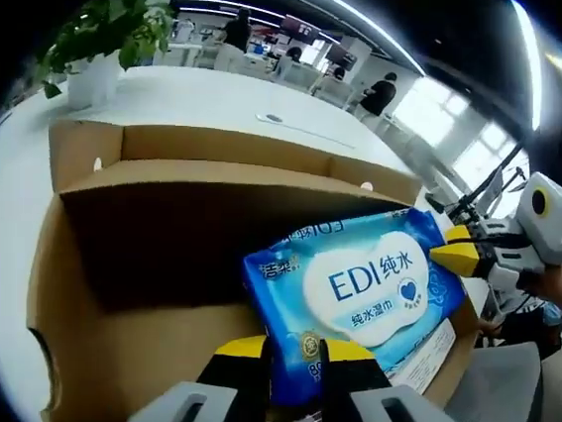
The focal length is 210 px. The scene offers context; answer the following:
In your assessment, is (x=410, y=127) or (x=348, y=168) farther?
(x=410, y=127)

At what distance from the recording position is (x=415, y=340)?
4.17 inches

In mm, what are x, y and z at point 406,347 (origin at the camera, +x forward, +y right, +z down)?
(102, 87, 92)

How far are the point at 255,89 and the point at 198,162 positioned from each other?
0.593 metres

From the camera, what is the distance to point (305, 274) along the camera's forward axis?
12.3 cm

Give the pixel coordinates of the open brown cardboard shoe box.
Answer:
(119,310)

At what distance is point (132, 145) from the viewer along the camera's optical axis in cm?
17.7

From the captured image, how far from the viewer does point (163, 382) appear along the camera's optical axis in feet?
0.264

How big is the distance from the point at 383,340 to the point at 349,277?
0.049m

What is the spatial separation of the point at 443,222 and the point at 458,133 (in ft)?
14.268

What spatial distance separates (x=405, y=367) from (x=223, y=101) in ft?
1.857

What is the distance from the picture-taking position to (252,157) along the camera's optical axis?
0.833 ft

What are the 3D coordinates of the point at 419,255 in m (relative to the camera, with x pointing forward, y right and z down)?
(0.142, 0.115, 0.033)

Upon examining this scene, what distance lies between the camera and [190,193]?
3.67 inches

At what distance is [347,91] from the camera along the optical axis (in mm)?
2715

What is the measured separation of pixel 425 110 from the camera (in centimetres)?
357.9

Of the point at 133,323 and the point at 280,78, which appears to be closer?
the point at 133,323

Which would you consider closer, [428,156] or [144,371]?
[144,371]
